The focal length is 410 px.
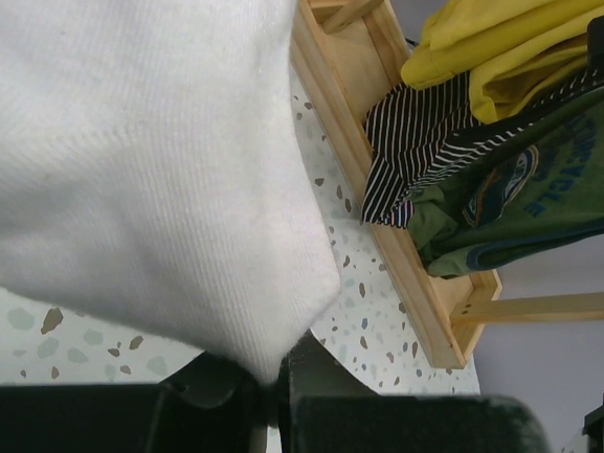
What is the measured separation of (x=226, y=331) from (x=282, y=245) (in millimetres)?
22

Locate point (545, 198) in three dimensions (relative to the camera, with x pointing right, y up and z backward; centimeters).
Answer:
(29.4, 3.4, -49.0)

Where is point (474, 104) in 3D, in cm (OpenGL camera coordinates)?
(18.4, 13.0, -43.7)

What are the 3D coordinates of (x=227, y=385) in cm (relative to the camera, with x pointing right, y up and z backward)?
(-1.3, -2.9, -7.2)

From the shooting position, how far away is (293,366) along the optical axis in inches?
3.31

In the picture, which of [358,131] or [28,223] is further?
[358,131]

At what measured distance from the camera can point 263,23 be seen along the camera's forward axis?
88 millimetres

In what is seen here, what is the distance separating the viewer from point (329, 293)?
0.314 ft

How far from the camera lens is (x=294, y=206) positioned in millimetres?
92

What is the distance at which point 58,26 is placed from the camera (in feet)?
0.236

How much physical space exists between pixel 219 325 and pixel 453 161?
0.401 m

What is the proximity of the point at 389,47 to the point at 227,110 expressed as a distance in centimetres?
68.5

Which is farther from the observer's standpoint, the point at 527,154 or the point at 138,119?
the point at 527,154

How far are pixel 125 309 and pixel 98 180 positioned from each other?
28 mm

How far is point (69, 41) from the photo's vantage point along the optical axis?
7.2 centimetres

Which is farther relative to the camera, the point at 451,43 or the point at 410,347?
the point at 410,347

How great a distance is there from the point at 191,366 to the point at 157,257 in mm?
24

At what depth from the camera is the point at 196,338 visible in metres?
0.086

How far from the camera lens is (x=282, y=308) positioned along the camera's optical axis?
8.9cm

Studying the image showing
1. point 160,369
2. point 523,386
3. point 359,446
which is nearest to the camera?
point 359,446

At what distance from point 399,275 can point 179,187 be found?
55.9cm

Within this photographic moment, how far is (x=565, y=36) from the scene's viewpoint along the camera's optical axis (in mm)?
354

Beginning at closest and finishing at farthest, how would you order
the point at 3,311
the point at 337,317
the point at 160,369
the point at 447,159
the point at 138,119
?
the point at 138,119 → the point at 3,311 → the point at 160,369 → the point at 447,159 → the point at 337,317
